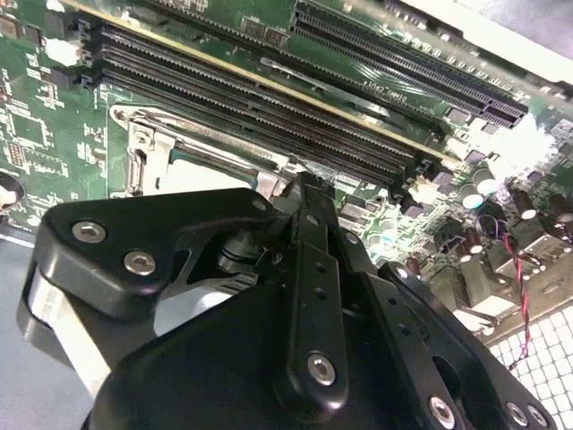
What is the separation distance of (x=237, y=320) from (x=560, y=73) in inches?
2.90

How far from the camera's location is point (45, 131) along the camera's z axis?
0.171 m

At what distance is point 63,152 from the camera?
0.179 meters

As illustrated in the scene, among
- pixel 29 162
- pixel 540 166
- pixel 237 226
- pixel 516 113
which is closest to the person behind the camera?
pixel 237 226

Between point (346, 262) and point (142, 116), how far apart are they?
4.31 inches

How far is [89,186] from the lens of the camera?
193 millimetres

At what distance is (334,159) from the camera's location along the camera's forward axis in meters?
0.156

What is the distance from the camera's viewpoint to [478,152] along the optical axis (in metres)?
0.148

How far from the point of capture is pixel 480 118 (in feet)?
0.446

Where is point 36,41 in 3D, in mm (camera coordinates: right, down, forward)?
(-98, -68, 139)

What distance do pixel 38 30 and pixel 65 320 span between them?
0.126 m

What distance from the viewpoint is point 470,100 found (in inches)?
4.94

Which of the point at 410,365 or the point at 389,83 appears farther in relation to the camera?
the point at 389,83

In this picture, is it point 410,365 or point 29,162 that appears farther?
point 29,162

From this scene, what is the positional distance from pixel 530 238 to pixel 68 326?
0.182 metres

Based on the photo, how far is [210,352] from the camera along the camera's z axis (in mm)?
64

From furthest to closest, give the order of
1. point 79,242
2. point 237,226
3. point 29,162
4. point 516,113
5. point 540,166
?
point 29,162 → point 540,166 → point 516,113 → point 237,226 → point 79,242

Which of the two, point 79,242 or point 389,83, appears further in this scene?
point 389,83

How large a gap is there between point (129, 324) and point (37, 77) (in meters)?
0.138

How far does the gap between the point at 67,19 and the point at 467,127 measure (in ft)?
0.494

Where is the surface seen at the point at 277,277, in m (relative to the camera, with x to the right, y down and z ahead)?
(-0.002, 0.017, 0.096)

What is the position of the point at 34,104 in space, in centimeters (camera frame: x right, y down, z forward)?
(-11.4, -5.0, 16.0)

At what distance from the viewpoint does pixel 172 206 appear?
0.295 feet
